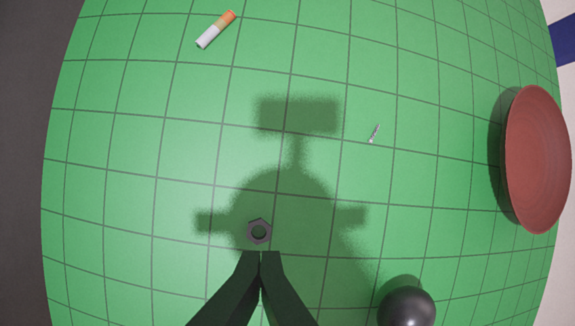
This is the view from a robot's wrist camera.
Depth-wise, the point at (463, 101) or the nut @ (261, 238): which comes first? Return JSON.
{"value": "nut @ (261, 238)"}
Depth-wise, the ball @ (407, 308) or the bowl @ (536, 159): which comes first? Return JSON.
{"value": "ball"}
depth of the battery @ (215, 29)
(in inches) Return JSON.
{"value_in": 9}
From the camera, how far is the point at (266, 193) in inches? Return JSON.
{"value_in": 9}
